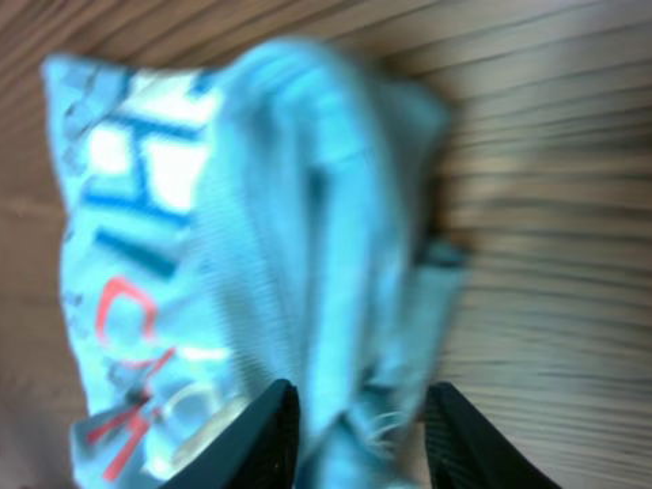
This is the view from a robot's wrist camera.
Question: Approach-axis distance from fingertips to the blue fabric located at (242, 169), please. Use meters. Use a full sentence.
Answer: The approach-axis offset between the TCP and the blue fabric located at (242, 169) is 0.051 m.

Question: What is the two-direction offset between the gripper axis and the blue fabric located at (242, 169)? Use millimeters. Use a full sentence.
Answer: In the gripper frame, pointing the fingers straight at the blue fabric located at (242, 169) calls for a shift of 34 mm left and 38 mm up.

